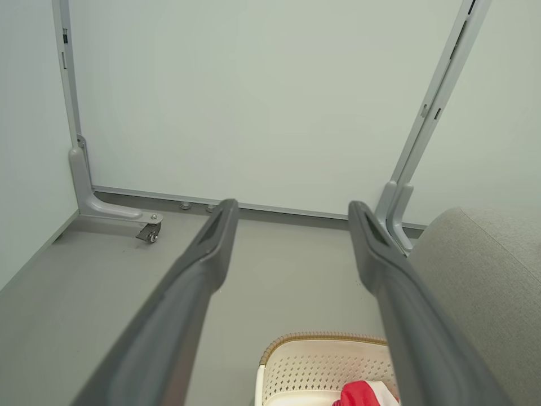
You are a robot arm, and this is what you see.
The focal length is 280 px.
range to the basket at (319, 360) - 506 mm
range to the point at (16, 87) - 483 mm
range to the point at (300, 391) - 524 mm
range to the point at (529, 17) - 677 mm
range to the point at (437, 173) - 923 mm
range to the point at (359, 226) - 93 mm
